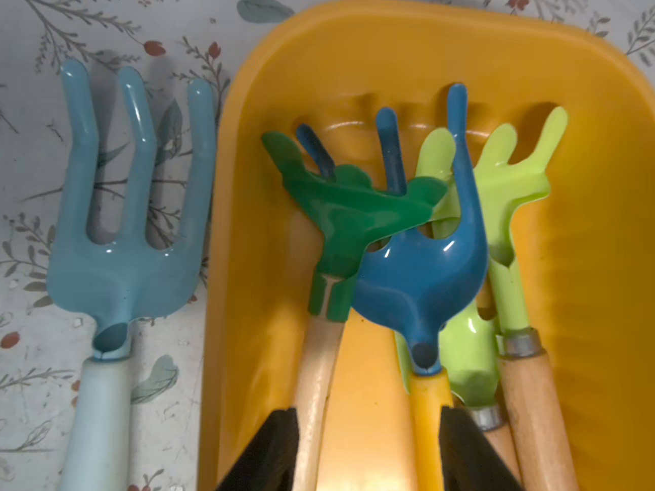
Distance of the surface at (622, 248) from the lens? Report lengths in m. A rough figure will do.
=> 0.13
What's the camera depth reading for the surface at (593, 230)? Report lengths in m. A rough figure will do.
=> 0.15
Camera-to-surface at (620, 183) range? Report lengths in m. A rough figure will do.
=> 0.13
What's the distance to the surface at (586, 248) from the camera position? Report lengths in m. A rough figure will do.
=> 0.15
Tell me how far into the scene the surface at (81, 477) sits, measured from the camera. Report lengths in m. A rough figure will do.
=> 0.15
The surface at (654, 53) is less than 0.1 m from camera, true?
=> No
